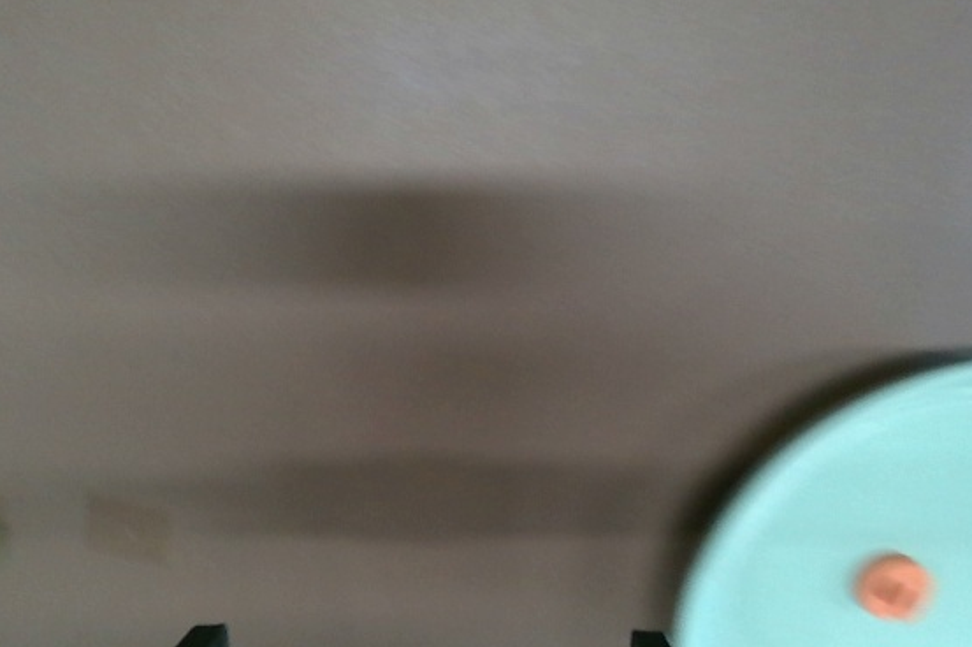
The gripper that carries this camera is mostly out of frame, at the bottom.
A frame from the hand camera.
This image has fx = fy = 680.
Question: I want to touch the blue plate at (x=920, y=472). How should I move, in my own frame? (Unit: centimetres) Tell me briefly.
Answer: 16.8 centimeters right, 2.4 centimeters up and 7.8 centimeters forward.

